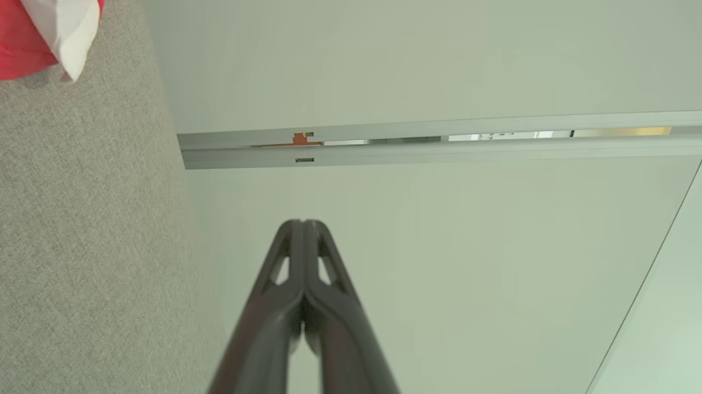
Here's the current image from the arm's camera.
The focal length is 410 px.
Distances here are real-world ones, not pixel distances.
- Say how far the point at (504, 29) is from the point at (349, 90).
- Roughly 255 millimetres in a straight line.
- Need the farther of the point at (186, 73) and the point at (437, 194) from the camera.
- The point at (437, 194), it's more distant.
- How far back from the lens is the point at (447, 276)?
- 923 millimetres from the camera.
